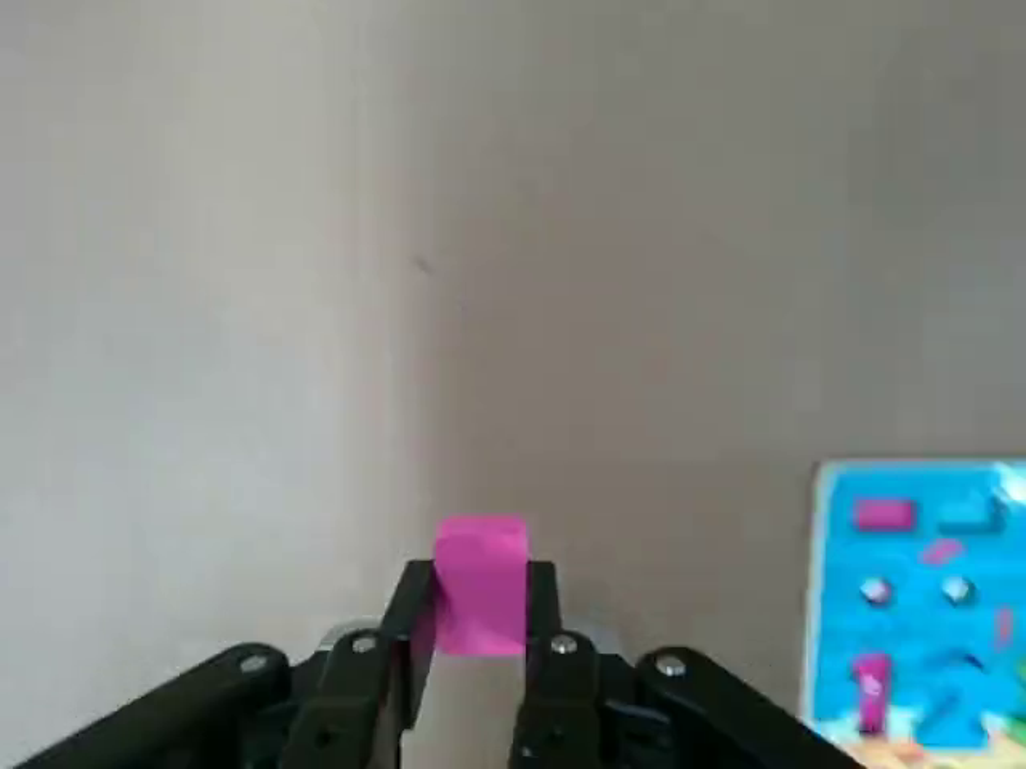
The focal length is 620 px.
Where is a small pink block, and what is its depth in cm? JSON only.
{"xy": [874, 513], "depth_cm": 25.2}
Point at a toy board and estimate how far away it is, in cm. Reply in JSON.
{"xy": [917, 580], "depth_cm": 25.6}
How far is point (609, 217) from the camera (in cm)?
23.5
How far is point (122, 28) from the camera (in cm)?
22.7
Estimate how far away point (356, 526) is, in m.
0.255
